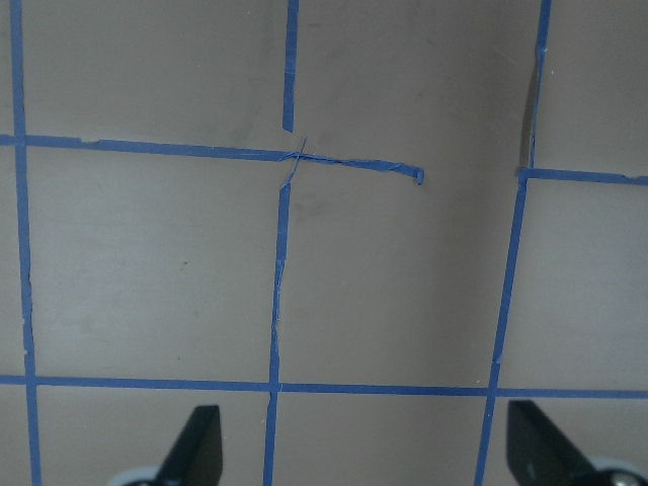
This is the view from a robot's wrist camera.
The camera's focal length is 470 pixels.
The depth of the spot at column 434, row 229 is 476 mm.
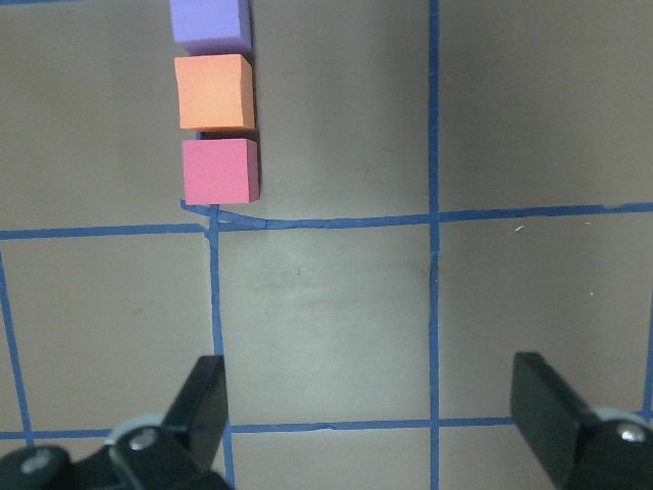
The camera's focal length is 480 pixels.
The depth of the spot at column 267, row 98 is 484 mm.
